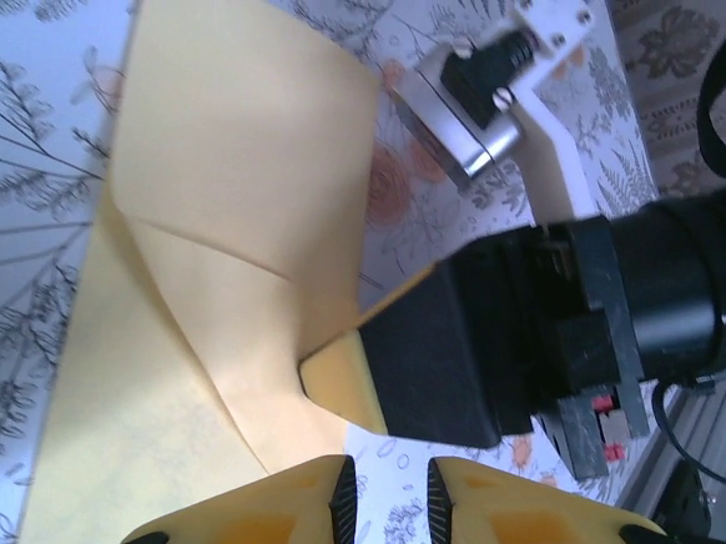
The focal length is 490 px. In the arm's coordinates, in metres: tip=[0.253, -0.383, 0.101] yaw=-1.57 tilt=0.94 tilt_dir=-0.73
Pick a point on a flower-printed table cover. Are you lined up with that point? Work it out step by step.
Flower-printed table cover: pixel (51, 75)
Going straight down, the gripper lands at: (213, 446)
Error right in the image ≈ -0.055 m
Error up in the image ≈ 0.106 m
Image right, in the arm's axes = (cos(yaw), sin(yaw)) = (cos(-1.57), sin(-1.57)) = (0.001, -1.000)
Image up, in the arm's axes = (-sin(yaw), cos(yaw)) = (1.000, 0.001)
Move = error right * image right + error up * image up = -0.055 * (0.001, -1.000) + 0.106 * (1.000, 0.001) = (0.106, 0.055) m
Goal = tip + move = (0.253, -0.383) + (0.106, 0.055) = (0.359, -0.328) m
Length of the move = sqrt(0.106^2 + 0.055^2) = 0.119 m
Lined up (within 0.02 m)? 0.119 >= 0.02, so no
